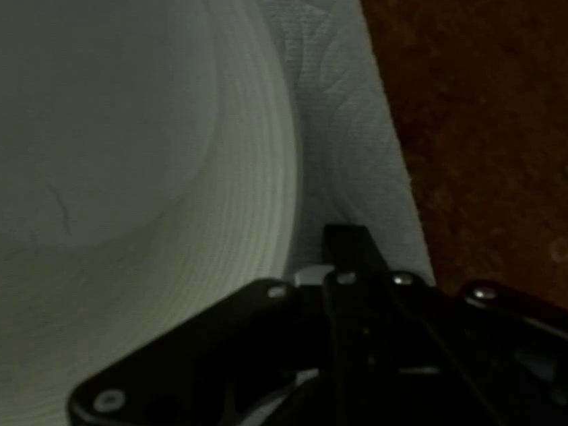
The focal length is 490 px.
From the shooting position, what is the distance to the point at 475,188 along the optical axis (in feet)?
0.571

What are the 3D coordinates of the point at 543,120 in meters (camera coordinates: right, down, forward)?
(0.087, -0.031, 0.171)

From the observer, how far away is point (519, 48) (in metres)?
0.168

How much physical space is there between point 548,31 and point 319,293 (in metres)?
0.118

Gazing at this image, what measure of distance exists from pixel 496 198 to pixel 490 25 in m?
0.058

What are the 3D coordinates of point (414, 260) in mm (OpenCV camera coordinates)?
(44, 16, 171)

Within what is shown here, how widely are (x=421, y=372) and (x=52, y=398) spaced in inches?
4.67

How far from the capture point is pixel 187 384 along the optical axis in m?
0.090

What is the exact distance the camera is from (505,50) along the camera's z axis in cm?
16.8

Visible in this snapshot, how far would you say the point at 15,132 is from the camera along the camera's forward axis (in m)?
0.163

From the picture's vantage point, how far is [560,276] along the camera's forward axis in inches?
7.06

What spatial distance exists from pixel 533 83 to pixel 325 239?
0.087m

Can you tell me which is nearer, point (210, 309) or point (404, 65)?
point (210, 309)

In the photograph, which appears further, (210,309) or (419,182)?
(419,182)

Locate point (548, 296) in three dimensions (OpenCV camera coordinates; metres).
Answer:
(0.092, 0.029, 0.180)

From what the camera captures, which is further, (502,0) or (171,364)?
(502,0)

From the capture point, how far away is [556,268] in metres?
0.179

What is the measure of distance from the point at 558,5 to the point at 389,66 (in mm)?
57

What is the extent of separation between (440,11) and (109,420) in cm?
15.4

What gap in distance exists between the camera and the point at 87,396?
84mm

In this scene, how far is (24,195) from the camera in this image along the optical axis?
0.167m
